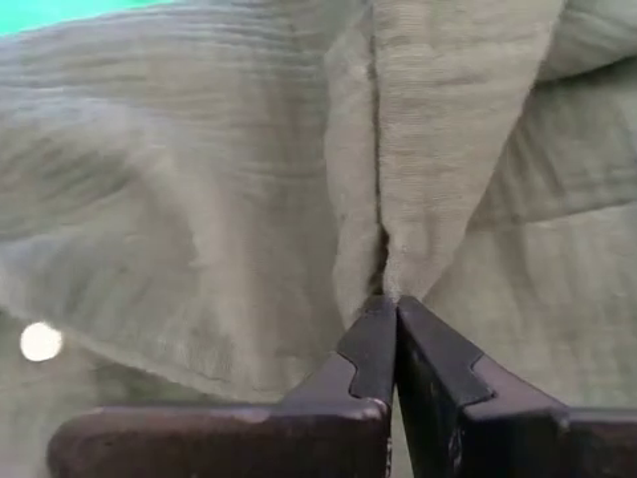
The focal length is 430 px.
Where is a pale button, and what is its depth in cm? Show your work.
Location: (40, 343)
Endpoints: (41, 323), (41, 360)
Apparent size = 360 − 323 = 37 px
Real size ≈ 1.1 cm
Distance from the camera = focal length × real size / apparent size = 430 × 1.1 / 37 = 12.8 cm
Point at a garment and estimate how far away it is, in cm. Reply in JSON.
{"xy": [209, 166], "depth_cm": 13.5}
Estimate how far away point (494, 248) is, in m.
0.129
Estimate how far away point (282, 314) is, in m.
0.129
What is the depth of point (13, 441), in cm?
12.1
